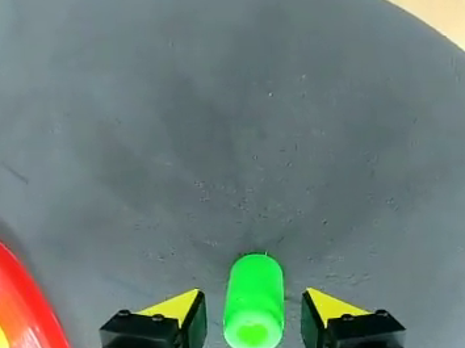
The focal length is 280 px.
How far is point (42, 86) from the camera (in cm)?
13.2
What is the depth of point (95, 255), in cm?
14.7
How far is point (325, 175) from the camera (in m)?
0.138
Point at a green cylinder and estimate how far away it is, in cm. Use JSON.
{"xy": [254, 317], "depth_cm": 9.2}
